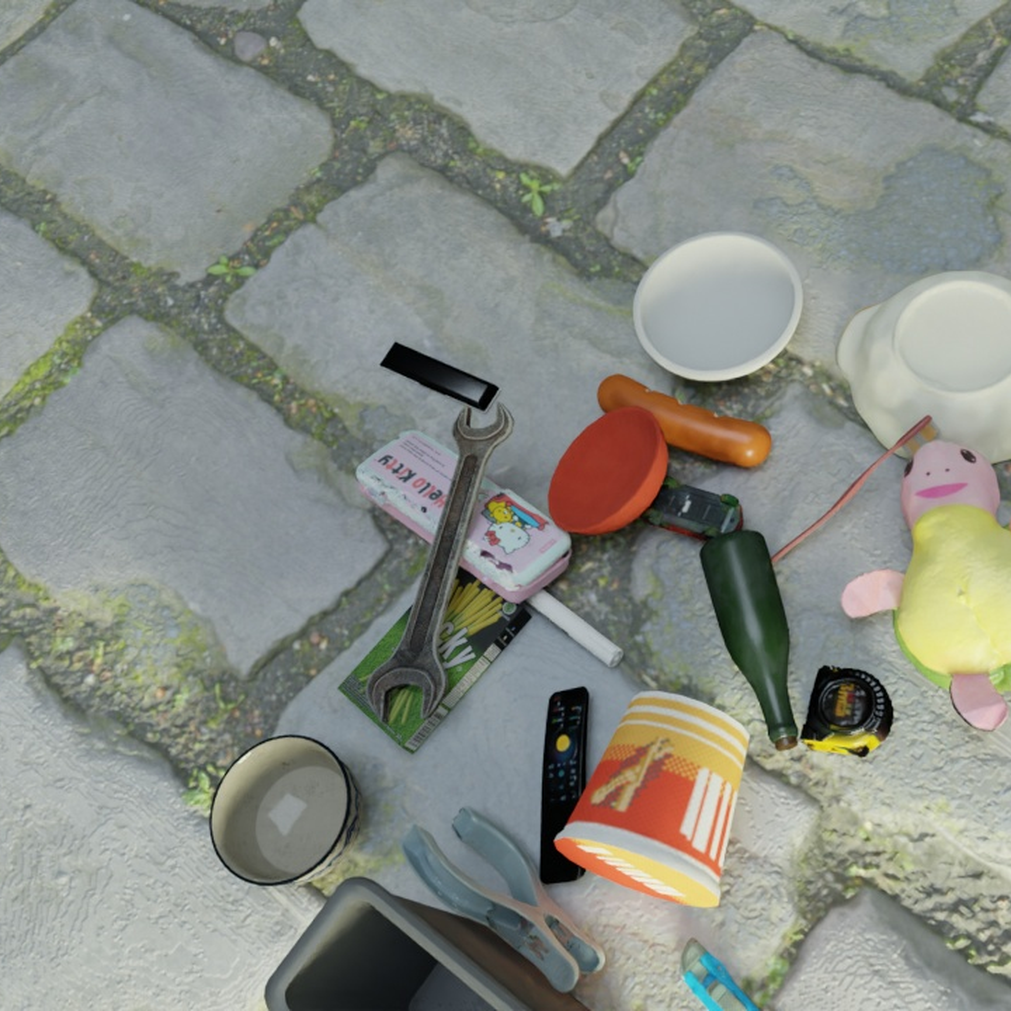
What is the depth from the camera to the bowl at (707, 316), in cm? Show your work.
Edge pixels: (632, 307), (802, 307)
True span parallel to the image plane ≈ 15.0 cm
Span in the image = 802 − 632 = 170 px
Focal length ≈ 1290 px
Distance from the camera = focal length × true span / span in the image = 1290 × 15.0 / 170 = 113.8 cm
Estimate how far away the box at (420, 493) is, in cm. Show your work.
Edge pixels: (376, 449), (556, 579)
True span parallel to the image plane ≈ 18.7 cm
Span in the image = √((556 − 376)² + (579 − 449)²) = 222 px
Distance from the camera = focal length × true span / span in the image = 1290 × 18.7 / 222 = 108.7 cm
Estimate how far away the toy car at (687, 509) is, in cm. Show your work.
Edge pixels: (653, 501), (742, 526)
True span parallel to the image plane ≈ 7.7 cm
Span in the image = √((742 − 653)² + (526 − 501)²) = 92 px
Distance from the camera = focal length × true span / span in the image = 1290 × 7.7 / 92 = 108.0 cm
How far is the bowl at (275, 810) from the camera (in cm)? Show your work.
Edge pixels: (284, 735), (284, 885)
True span parallel to the image plane ≈ 11.9 cm
Span in the image = 885 − 735 = 150 px
Distance from the camera = focal length × true span / span in the image = 1290 × 11.9 / 150 = 102.3 cm
